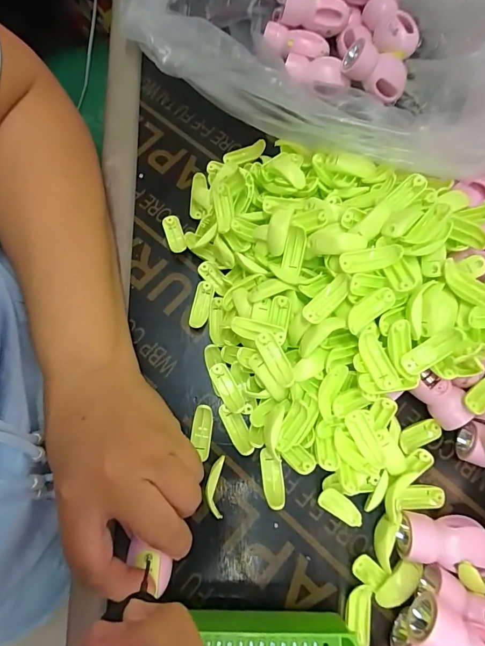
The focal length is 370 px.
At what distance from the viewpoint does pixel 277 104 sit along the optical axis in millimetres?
307

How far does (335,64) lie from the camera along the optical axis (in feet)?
1.176

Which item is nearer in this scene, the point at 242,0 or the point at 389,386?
the point at 389,386

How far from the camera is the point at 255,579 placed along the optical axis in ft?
0.880

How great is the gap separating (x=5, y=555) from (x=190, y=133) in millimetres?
381

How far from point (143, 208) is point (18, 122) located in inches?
4.75

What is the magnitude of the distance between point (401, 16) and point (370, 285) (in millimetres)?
277

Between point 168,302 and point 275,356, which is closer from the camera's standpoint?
point 275,356

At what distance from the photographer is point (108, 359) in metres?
0.260

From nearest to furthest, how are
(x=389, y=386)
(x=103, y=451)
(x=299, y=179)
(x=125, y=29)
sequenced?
(x=103, y=451), (x=389, y=386), (x=299, y=179), (x=125, y=29)

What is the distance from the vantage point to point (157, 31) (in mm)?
341

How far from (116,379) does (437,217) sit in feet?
0.812

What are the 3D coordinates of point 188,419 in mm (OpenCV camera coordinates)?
(-44, 77, 300)

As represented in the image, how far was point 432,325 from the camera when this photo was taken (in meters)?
0.254

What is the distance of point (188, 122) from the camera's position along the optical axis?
374 mm

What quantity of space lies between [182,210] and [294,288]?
0.453ft

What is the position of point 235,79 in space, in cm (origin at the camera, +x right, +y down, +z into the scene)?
(-0.6, -20.3, 30.6)

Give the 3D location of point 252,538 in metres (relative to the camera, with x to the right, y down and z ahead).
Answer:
(0.007, 0.157, 0.275)

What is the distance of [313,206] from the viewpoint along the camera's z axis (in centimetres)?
28.5

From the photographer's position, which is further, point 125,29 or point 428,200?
point 125,29

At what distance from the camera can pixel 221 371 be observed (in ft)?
0.973

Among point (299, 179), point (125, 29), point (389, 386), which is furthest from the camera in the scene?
point (125, 29)

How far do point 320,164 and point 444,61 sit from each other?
17.6 centimetres
